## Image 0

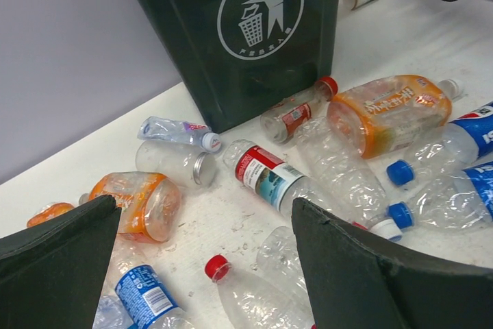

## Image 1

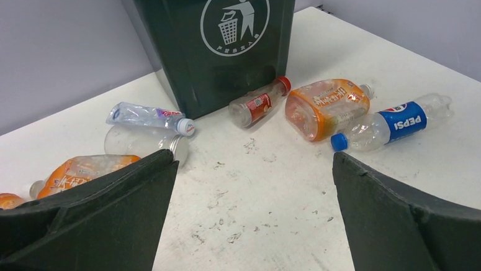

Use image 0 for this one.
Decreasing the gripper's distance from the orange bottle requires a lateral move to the right.
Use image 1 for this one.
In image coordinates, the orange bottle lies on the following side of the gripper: left.
